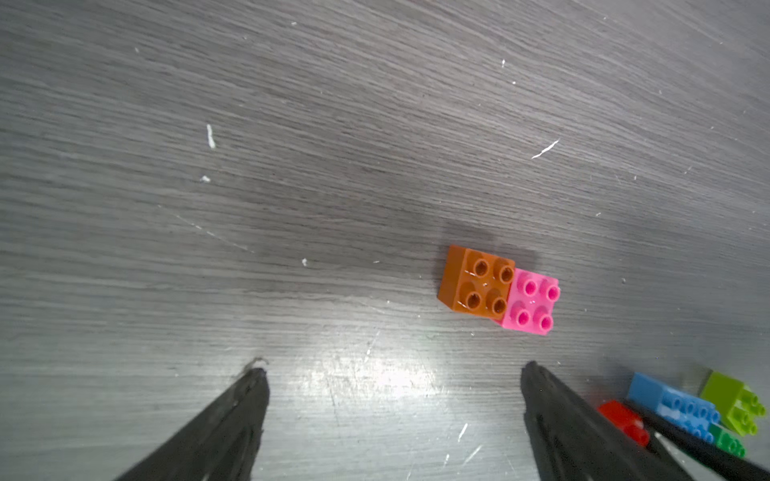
- I'm teleoperating. How do I nudge the gripper in its own frame to get to the orange brick at (477, 279) in mm?
= right 44, up 4 and forward 52
- How far should you strafe to line up with the blue brick at (691, 413) in mm?
= right 202
- What forward advance puts the fingertips level with the blue brick at (691, 413) in mm?
= 47
- in gripper frame, up/down to the blue brick at (691, 413) in mm?
= down 97
